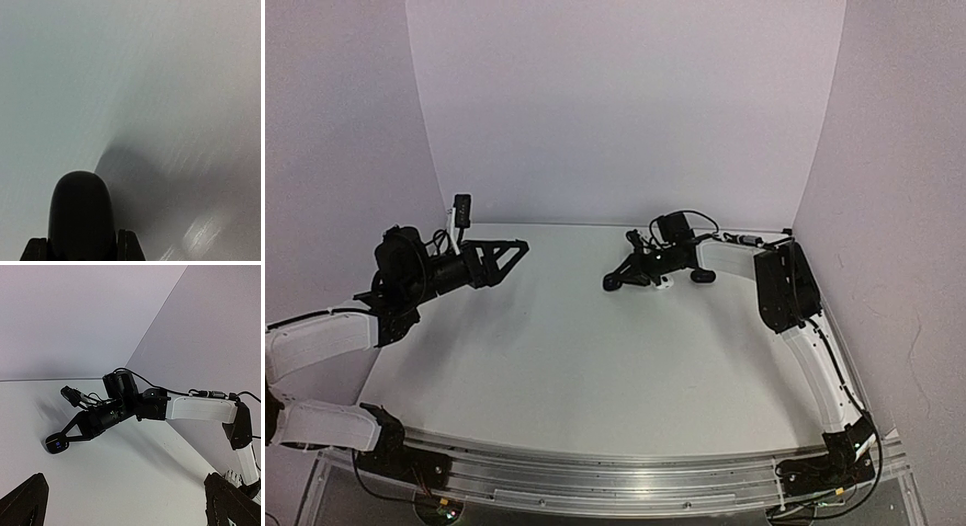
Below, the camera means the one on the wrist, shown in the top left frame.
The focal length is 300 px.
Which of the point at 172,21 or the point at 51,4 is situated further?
the point at 51,4

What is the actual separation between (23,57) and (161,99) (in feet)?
0.366

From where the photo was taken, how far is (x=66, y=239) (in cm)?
8.3

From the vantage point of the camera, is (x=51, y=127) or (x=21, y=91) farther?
(x=21, y=91)

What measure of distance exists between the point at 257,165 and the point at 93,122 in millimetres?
77

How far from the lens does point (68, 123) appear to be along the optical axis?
0.149 metres

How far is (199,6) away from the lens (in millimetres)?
103

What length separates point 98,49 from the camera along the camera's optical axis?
5.37 inches

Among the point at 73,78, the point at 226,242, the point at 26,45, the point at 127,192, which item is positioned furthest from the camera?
the point at 26,45

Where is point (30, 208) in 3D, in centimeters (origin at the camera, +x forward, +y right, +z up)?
(16.8, -5.9, -4.8)

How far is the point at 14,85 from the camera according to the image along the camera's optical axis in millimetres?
186

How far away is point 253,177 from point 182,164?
27 mm

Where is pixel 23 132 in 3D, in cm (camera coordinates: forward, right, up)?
(17.7, -6.7, -0.2)

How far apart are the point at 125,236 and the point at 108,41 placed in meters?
0.086

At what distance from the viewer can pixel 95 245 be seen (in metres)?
0.083

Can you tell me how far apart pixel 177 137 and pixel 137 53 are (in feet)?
0.129

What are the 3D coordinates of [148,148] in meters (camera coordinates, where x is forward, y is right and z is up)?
(0.117, 0.007, -0.007)

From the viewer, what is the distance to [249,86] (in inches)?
3.64

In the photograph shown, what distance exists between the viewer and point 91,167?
0.449 ft

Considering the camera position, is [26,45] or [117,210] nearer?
[117,210]

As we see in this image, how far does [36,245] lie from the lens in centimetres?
8.6

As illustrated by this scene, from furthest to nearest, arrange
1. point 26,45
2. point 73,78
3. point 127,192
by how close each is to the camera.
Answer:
point 26,45 > point 73,78 > point 127,192

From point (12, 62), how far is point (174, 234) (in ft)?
0.510
